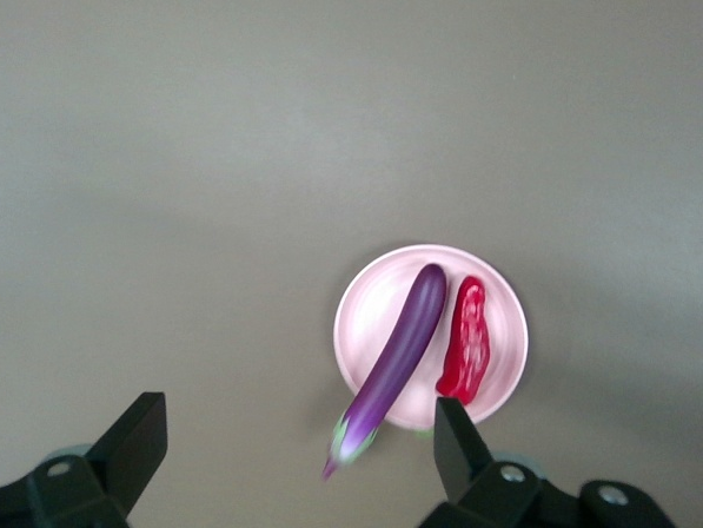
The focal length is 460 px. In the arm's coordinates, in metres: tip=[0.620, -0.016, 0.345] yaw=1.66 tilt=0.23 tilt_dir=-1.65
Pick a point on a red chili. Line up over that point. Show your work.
Red chili: pixel (469, 354)
Going straight down, the gripper lands at: (390, 290)
Gap right in the picture ≈ 0.080 m
Gap up in the picture ≈ -0.057 m
Picture right, in the arm's axes = (cos(yaw), sin(yaw)) = (cos(1.66), sin(1.66)) = (-0.089, 0.996)
Picture up, in the arm's axes = (-sin(yaw), cos(yaw)) = (-0.996, -0.089)
Move = gap right × picture right + gap up × picture up = 0.080 × (-0.089, 0.996) + (-0.057) × (-0.996, -0.089) = (0.050, 0.085) m
Target = tip + move = (0.620, -0.016) + (0.050, 0.085) = (0.670, 0.069) m
Distance to move = √(0.050² + 0.085²) = 0.099 m
Lined up already (within 0.02 m)? 0.099 ≥ 0.02, so no
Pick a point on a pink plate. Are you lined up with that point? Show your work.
Pink plate: pixel (375, 297)
Going straight down, the gripper lands at: (390, 290)
Gap right in the picture ≈ -0.017 m
Gap up in the picture ≈ -0.008 m
Picture right, in the arm's axes = (cos(yaw), sin(yaw)) = (cos(1.66), sin(1.66)) = (-0.089, 0.996)
Picture up, in the arm's axes = (-sin(yaw), cos(yaw)) = (-0.996, -0.089)
Move = gap right × picture right + gap up × picture up = -0.017 × (-0.089, 0.996) + (-0.008) × (-0.996, -0.089) = (0.009, -0.016) m
Target = tip + move = (0.620, -0.016) + (0.009, -0.016) = (0.629, -0.032) m
Distance to move = √(0.009² + (-0.016)²) = 0.018 m
Lined up (within 0.02 m)? 0.018 < 0.02, so yes
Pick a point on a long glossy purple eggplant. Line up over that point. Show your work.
Long glossy purple eggplant: pixel (411, 336)
Going straight down, the gripper lands at: (390, 290)
Gap right in the picture ≈ 0.025 m
Gap up in the picture ≈ -0.037 m
Picture right, in the arm's axes = (cos(yaw), sin(yaw)) = (cos(1.66), sin(1.66)) = (-0.089, 0.996)
Picture up, in the arm's axes = (-sin(yaw), cos(yaw)) = (-0.996, -0.089)
Move = gap right × picture right + gap up × picture up = 0.025 × (-0.089, 0.996) + (-0.037) × (-0.996, -0.089) = (0.035, 0.028) m
Target = tip + move = (0.620, -0.016) + (0.035, 0.028) = (0.655, 0.012) m
Distance to move = √(0.035² + 0.028²) = 0.045 m
Lined up already (within 0.02 m)? 0.045 ≥ 0.02, so no
